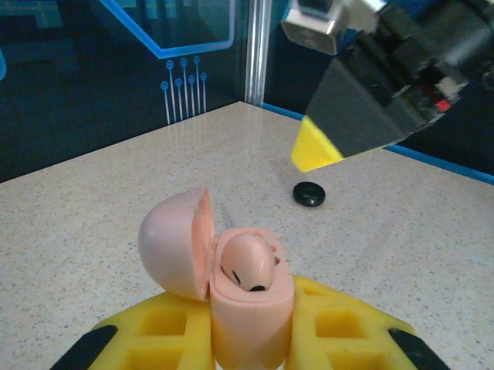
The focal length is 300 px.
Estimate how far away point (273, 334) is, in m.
0.065
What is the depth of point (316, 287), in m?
0.077
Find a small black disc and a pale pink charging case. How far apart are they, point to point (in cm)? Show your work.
Small black disc: at (309, 193), depth ≈ 44.0 cm
Pale pink charging case: at (252, 309), depth ≈ 6.2 cm
Offset in the image plane ≈ 9.1 cm
Depth offset = 44.0 - 6.2 = 37.8 cm
Total distance = √(offset in the image plane² + depth offset²) = √(9.1² + 37.8²) = 38.9 cm
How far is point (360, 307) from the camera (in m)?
0.067
